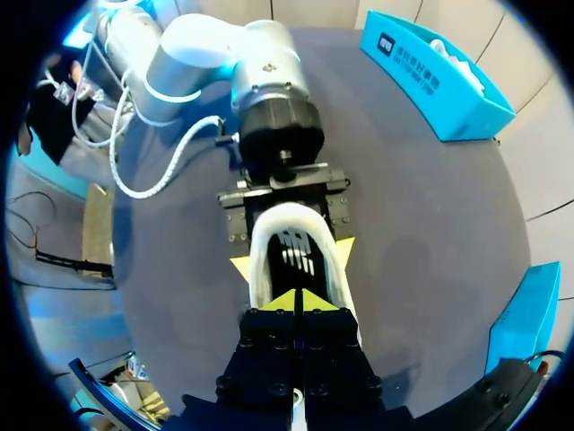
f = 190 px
Tell me how far into the scene the surface at (393, 365) sits, measured from the camera.
[A] 2 inches
[B] 7 inches
[C] 4 inches
[D] 3 inches
-> [B] 7 inches
Tell me how far into the scene the surface at (428, 236) sits, measured from the camera.
[A] 3 inches
[B] 5 inches
[C] 9 inches
[D] 16 inches
-> [C] 9 inches
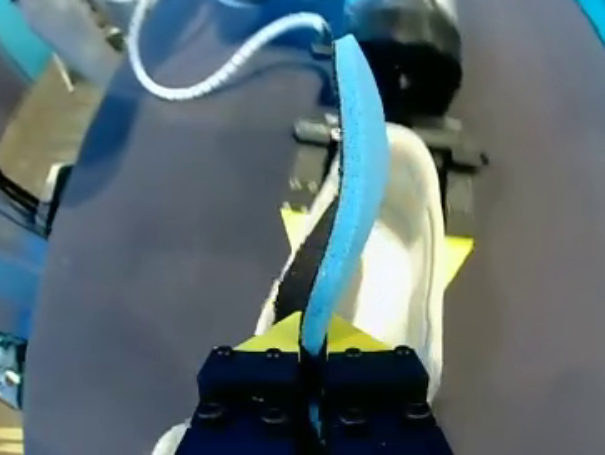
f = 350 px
Tell me how far into the scene the surface at (195, 19) sits, measured from the camera.
[A] 26 inches
[B] 9 inches
[C] 45 inches
[D] 15 inches
-> [D] 15 inches
Tell me how far into the scene the surface at (459, 115) sits, measured from the camera.
[A] 7 inches
[B] 18 inches
[C] 11 inches
-> [C] 11 inches
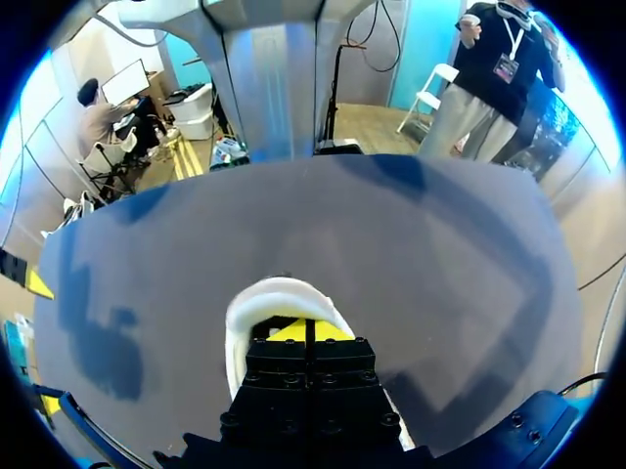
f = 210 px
Tell me how far into the scene the surface at (390, 370) sits, measured from the camera.
[A] 3 inches
[B] 7 inches
[C] 5 inches
[D] 2 inches
-> [B] 7 inches
Tell me how far into the scene the surface at (177, 162) sits, measured from the camera.
[A] 21 inches
[B] 29 inches
[C] 40 inches
[D] 57 inches
-> [D] 57 inches
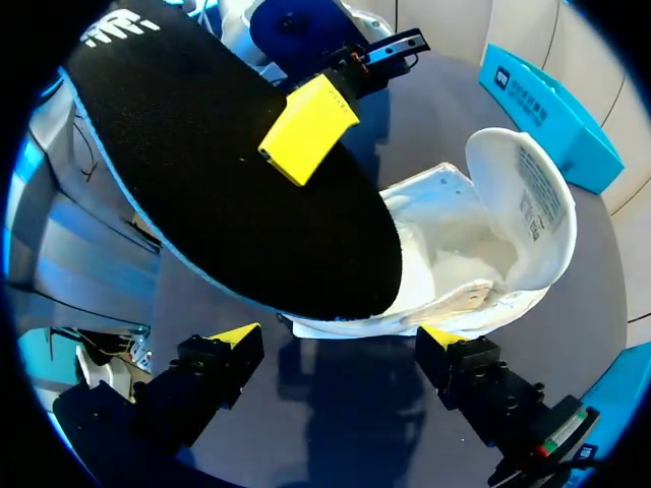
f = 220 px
Tell me how far into the scene the surface at (285, 265) sits, measured from the camera. Round it.
-> 3 inches
Tell me how far into the scene the surface at (450, 155) sits, measured from the camera.
[A] 10 inches
[B] 6 inches
[C] 16 inches
-> [A] 10 inches
